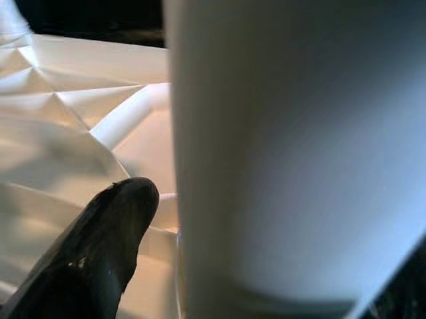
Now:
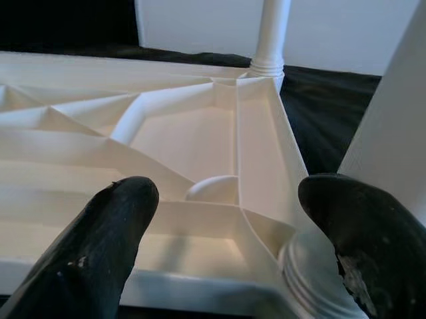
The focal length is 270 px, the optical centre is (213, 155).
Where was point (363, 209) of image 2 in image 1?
on the gripper
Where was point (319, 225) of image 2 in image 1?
on the gripper
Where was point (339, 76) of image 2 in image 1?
out of view
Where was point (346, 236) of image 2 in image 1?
on the gripper
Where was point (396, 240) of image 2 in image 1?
on the gripper
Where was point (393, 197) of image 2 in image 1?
on the gripper
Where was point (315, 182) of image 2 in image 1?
on the gripper
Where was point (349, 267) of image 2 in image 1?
on the gripper
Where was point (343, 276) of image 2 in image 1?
on the gripper
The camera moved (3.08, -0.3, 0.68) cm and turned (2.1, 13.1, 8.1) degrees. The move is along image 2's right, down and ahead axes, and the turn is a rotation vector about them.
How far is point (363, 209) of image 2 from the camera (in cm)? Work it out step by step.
In image 1: it moves with the camera, so can't triangulate
Depth ≈ 7.0 cm
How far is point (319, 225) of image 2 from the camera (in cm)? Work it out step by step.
In image 1: it moves with the camera, so can't triangulate
Depth ≈ 9.2 cm
